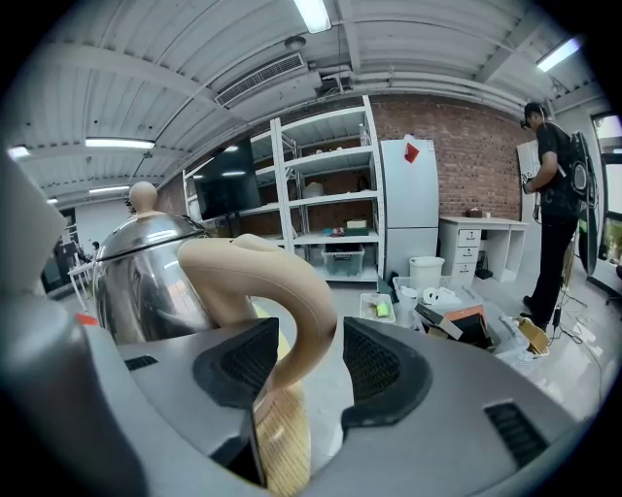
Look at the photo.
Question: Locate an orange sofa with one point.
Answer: not in frame

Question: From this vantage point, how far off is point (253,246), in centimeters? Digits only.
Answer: 7.9

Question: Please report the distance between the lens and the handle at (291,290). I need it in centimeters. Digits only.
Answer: 7.6

